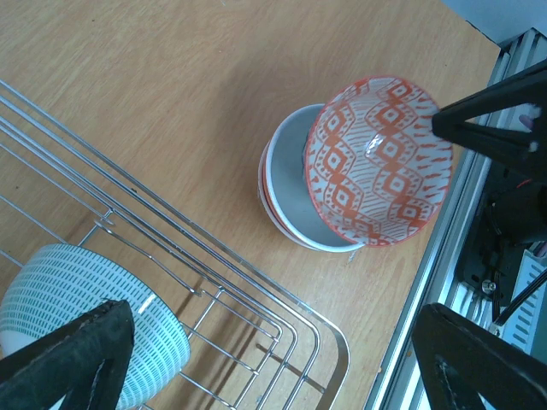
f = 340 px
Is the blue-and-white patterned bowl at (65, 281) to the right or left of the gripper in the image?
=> left
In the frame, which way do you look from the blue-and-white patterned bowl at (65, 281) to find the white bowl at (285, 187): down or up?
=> up
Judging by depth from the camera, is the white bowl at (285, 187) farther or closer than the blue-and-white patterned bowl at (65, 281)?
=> farther
